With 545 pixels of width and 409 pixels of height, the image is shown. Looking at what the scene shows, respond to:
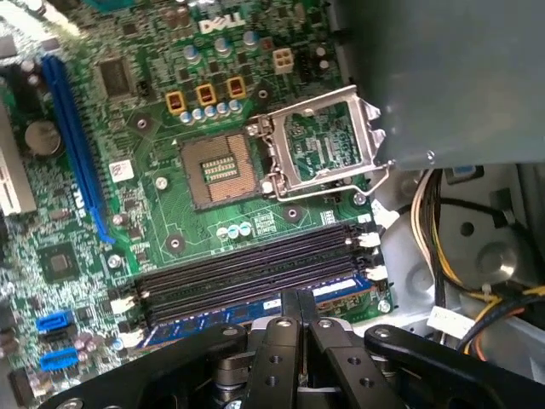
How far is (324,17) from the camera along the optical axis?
201 mm

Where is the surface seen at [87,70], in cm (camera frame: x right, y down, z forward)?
(-11.0, -8.2, 19.7)

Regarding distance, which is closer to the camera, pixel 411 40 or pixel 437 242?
pixel 411 40

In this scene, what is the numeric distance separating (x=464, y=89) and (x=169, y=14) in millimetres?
168

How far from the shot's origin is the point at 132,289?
19.4 cm

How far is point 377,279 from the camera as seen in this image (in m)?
0.196

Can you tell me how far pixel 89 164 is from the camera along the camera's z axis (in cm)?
19.6

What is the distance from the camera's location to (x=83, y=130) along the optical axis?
197 millimetres

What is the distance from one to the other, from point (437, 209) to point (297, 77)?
0.393 ft

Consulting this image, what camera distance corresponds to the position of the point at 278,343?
101 mm

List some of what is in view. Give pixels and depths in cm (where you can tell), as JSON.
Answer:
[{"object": "processor socket", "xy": [220, 167], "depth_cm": 20.5}, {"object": "ram", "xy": [214, 318]}]

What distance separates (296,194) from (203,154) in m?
0.061

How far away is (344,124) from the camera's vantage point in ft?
0.679

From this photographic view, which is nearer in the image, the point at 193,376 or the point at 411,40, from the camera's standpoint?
the point at 193,376

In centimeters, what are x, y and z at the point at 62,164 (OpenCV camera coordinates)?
(-12.7, -2.6, 20.0)

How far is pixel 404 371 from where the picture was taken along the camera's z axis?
3.94 inches

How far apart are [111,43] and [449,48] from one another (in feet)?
0.592

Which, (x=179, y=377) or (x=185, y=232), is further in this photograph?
(x=185, y=232)
